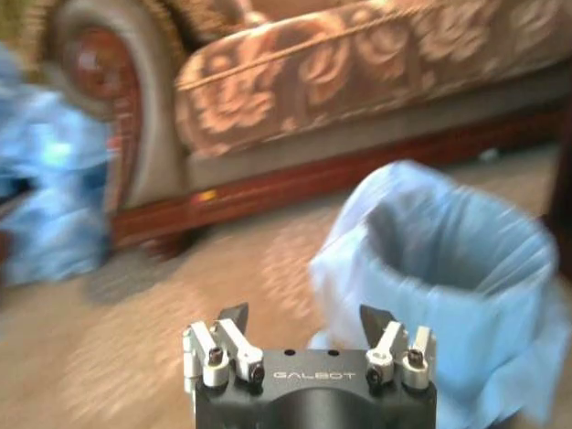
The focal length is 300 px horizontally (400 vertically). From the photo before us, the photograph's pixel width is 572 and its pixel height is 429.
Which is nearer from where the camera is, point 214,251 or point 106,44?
point 106,44

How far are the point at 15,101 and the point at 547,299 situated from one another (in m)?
1.54

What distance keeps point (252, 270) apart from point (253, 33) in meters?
0.49

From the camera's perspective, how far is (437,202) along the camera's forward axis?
464 mm

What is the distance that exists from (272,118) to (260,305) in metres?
0.37

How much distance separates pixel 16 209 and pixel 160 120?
2.058ft

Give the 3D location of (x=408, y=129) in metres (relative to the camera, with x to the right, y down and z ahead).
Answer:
(0.394, -0.204, 0.943)

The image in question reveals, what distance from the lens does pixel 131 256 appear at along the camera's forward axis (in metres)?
1.05

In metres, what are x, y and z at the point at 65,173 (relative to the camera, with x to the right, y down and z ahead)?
(-0.766, -0.107, 1.037)

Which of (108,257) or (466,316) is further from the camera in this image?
(108,257)

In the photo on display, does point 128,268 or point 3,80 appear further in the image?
point 3,80

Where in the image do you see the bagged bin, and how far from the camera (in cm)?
(450, 268), 45.3 cm

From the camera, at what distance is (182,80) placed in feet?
2.55

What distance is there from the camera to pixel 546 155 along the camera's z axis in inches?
42.25

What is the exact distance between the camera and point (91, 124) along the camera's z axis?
41.66 inches

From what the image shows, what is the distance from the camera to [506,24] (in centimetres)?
80.7

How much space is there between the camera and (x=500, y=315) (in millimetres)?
295

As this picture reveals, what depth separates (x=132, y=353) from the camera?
27.93 inches
